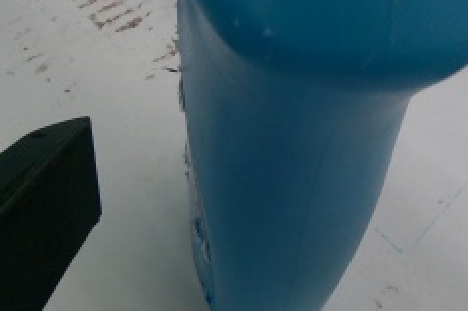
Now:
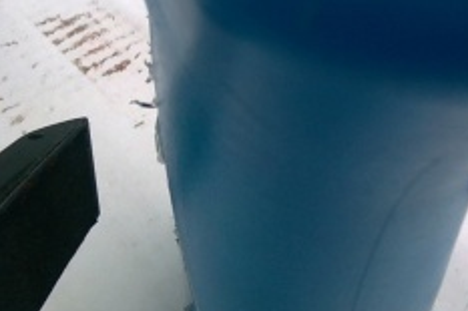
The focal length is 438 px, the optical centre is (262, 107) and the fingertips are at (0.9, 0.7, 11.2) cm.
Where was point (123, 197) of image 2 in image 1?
[138, 141]
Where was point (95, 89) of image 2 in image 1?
[110, 43]
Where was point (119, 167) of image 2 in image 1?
[133, 113]
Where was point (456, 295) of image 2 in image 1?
[408, 230]
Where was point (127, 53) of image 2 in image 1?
[138, 11]
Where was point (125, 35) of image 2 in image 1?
out of view
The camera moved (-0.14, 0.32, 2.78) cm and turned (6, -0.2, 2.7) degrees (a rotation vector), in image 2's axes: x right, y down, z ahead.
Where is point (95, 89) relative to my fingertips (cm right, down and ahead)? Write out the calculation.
Match in image 1: (110, 43)
Lens distortion: small
Corrected for the turn = (110, 43) rotated by (-6, 0.2, -2.7) degrees = (111, 96)
Parallax in x = 111 − 95 = 16 px
Pixels from centre = 111 − 262 = -151 px
Depth = (focal length × move right − pixels from centre × move ahead) / parallax = (438 × (-0.14) − (-151) × 2.78) / 16 = (-61.32 − (-419.78)) / 16 = 358.46 / 16 = 22.4 cm
Right of the camera = (x − centre x) × depth / focal length = (95 − 262) × 22.4 / 438 = -8.5 cm
Down from the camera = (y − centre y) × depth / focal length = (89 − 107) × 22.4 / 438 = -0.9 cm
Offset = (right, down, depth) − fingertips = (-8.5, -0.9, 22.4) − (0.9, 0.7, 11.2) = (-9.4, -1.6, 11.2) cm
Would closing now pinch that exact spot? no
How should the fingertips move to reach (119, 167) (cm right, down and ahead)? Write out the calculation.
Match in image 1: (133, 113)
Lens distortion: small
Corrected for the turn = (133, 113) rotated by (-6, 0.2, -2.7) degrees = (135, 165)
Parallax in x = 135 − 119 = 16 px
Pixels from centre = 135 − 262 = -127 px
Depth = (focal length × move right − pixels from centre × move ahead) / parallax = (438 × (-0.14) − (-127) × 2.78) / 16 = (-61.32 − (-353.06)) / 16 = 291.74 / 16 = 18.2 cm
Right of the camera = (x − centre x) × depth / focal length = (119 − 262) × 18.2 / 438 = -5.9 cm
Down from the camera = (y − centre y) × depth / focal length = (167 − 107) × 18.2 / 438 = 2.5 cm
Offset = (right, down, depth) − fingertips = (-5.9, 2.5, 18.2) − (0.9, 0.7, 11.2) = (-6.8, 1.8, 7.0) cm
Would closing now pinch that exact spot? no
